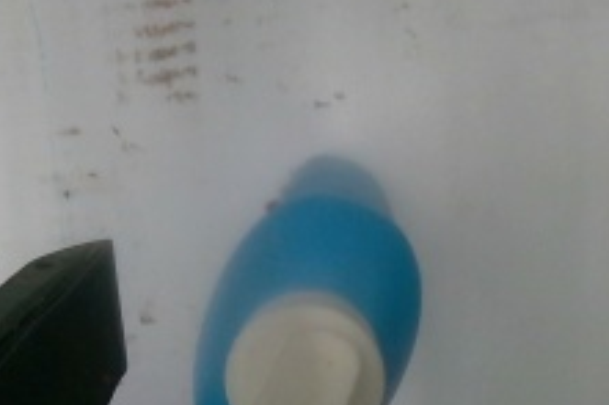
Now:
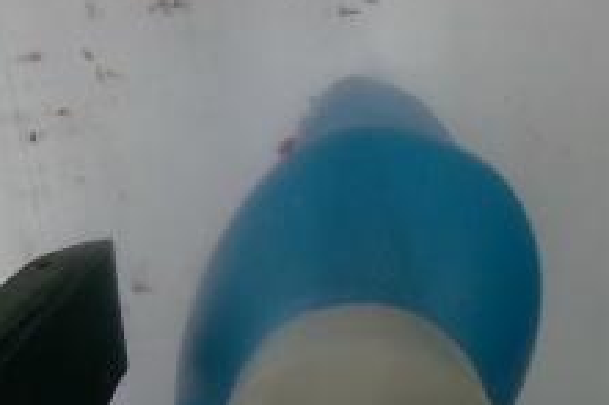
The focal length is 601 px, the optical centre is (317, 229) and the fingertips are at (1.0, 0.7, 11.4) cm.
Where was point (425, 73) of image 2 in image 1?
[378, 154]
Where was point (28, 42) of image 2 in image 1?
[69, 120]
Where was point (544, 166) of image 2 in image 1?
[470, 228]
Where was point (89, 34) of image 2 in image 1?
[118, 116]
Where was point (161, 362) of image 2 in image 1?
[163, 382]
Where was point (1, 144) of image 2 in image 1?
[40, 198]
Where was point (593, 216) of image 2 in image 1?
[507, 268]
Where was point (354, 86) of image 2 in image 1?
[321, 163]
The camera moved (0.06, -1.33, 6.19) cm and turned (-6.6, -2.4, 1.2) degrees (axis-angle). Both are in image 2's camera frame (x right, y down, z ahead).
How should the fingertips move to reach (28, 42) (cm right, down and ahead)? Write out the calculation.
Match in image 1: (69, 120)
Lens distortion: small
With the camera's turn undone = (69, 120) rotated by (6.6, 2.4, -1.2) degrees = (89, 54)
Shift in x = 89 − 28 = 61 px
Pixels from centre = 89 − 317 = -228 px
Depth = (focal length × move right − pixels from centre × move ahead) ÷ shift = (601 × 0.06 − (-228) × 6.19) ÷ 61 = (36.06 − (-1411.32)) ÷ 61 = 1447.38 ÷ 61 = 23.7 cm
Right of the camera = (x − centre x) × depth ÷ focal length = (28 − 317) × 23.7 ÷ 601 = -11.4 cm
Down from the camera = (y − centre y) × depth ÷ focal length = (42 − 229) × 23.7 ÷ 601 = -7.4 cm
From the fingertips = (right, down, depth) − fingertips = (-11.4, -7.4, 23.7) − (1.0, 0.7, 11.4) = (-12.4, -8.1, 12.3) cm
Between the fingers? no
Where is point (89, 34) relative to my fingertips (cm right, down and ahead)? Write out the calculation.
Match in image 1: (118, 116)
Lens distortion: small
With the camera's turn undone = (118, 116) rotated by (6.6, 2.4, -1.2) degrees = (137, 48)
Shift in x = 137 − 89 = 48 px
Pixels from centre = 137 − 317 = -180 px
Depth = (focal length × move right − pixels from centre × move ahead) ÷ shift = (601 × 0.06 − (-180) × 6.19) ÷ 48 = (36.06 − (-1114.2)) ÷ 48 = 1150.26 ÷ 48 = 24.0 cm
Right of the camera = (x − centre x) × depth ÷ focal length = (89 − 317) × 24.0 ÷ 601 = -9.1 cm
Down from the camera = (y − centre y) × depth ÷ focal length = (34 − 229) × 24.0 ÷ 601 = -7.8 cm
From the fingertips = (right, down, depth) − fingertips = (-9.1, -7.8, 24.0) − (1.0, 0.7, 11.4) = (-10.1, -8.5, 12.6) cm
Between the fingers? no
